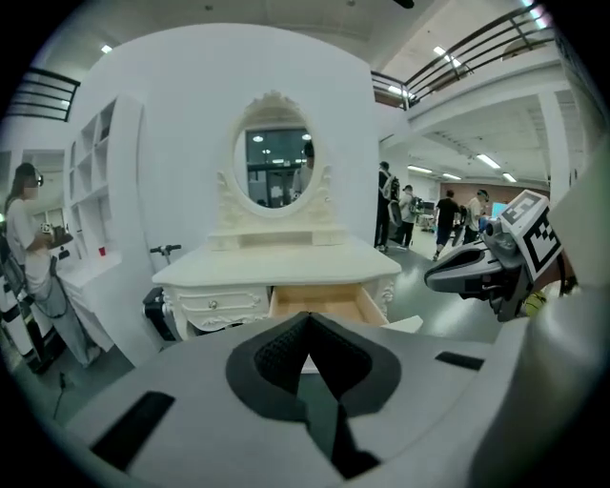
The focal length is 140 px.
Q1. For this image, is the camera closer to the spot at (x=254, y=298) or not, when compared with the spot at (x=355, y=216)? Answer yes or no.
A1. Yes.

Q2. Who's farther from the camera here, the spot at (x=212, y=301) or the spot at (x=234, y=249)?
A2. The spot at (x=234, y=249).

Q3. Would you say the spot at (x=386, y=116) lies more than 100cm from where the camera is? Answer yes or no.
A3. Yes.

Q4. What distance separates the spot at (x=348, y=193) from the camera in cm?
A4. Roughly 80.8cm.

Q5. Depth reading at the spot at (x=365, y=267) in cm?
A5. Roughly 48.2cm.

